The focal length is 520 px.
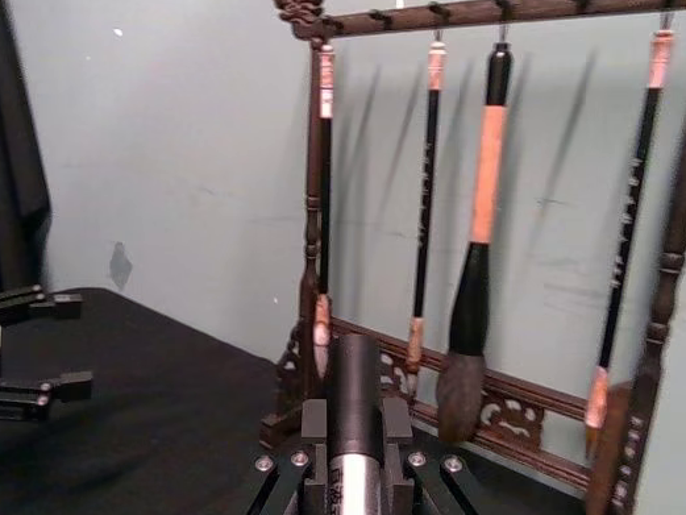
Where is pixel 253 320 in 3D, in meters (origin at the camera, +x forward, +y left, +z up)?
(0.592, 0.103, -0.072)

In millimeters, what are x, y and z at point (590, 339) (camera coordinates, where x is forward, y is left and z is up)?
(361, -171, -56)

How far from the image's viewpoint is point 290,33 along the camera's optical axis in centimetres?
48.1

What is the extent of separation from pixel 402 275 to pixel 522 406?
0.152m

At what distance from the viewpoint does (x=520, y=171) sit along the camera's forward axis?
1.207ft

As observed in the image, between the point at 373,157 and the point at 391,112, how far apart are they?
0.041 m

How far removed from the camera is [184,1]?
1.854ft

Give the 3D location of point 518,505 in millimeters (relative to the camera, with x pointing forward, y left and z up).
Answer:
(377, -126, -179)

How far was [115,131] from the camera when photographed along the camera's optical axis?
0.711 m

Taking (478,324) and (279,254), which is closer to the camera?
(478,324)

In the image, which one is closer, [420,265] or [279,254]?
[420,265]

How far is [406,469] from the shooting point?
0.140m

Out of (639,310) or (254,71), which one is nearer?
(639,310)

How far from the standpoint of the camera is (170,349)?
0.605 m

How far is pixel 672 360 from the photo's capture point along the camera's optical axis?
0.332 m

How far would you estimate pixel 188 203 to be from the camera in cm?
63.3

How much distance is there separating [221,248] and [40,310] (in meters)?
0.264

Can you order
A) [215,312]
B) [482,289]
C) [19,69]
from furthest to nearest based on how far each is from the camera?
1. [19,69]
2. [215,312]
3. [482,289]

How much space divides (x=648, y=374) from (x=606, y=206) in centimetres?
11.0

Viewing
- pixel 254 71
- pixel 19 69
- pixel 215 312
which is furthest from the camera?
pixel 19 69

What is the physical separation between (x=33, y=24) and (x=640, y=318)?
3.026 ft

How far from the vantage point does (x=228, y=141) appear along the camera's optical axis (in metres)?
0.564

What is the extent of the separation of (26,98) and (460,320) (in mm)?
867
